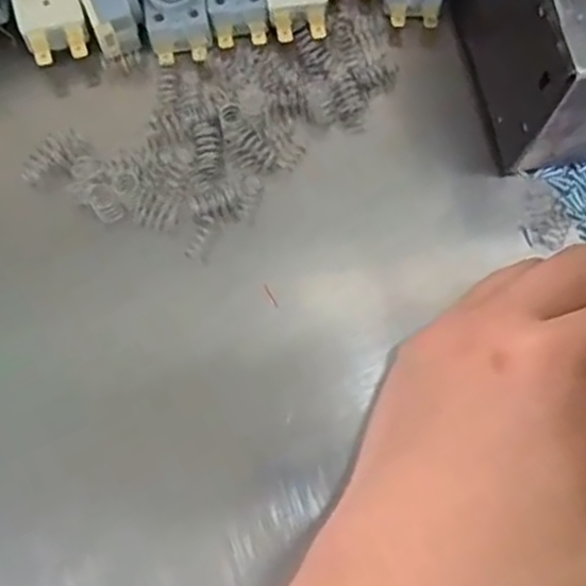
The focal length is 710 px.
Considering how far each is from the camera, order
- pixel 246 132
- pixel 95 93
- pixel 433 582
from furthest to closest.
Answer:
pixel 95 93
pixel 246 132
pixel 433 582

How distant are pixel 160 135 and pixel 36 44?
0.066 m

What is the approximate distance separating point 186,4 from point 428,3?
0.352ft

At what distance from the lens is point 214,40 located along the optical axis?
308mm

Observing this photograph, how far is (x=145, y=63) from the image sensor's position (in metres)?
0.313

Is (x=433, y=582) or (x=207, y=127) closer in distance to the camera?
(x=433, y=582)

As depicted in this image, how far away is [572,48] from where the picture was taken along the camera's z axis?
0.223 metres

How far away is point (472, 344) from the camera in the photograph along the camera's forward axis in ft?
0.708

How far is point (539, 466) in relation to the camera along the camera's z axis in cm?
19.5

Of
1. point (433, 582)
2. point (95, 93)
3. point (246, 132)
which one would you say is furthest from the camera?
point (95, 93)

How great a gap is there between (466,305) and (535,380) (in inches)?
1.58

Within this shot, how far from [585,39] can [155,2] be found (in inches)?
7.02

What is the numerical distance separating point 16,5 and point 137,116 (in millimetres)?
66

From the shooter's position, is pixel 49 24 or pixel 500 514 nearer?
pixel 500 514

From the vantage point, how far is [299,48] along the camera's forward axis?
30.7cm

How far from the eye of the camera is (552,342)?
199mm

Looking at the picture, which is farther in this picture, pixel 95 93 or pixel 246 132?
pixel 95 93

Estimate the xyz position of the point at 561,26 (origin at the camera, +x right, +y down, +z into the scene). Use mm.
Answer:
(89, -89, 225)

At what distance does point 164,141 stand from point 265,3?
0.076 meters

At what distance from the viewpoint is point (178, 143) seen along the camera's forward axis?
29.5cm

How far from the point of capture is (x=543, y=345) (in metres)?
0.200

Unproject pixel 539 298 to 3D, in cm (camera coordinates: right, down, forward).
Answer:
(7.7, 0.2, 21.9)

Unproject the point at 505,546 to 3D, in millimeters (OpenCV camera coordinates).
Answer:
(59, 70, 199)
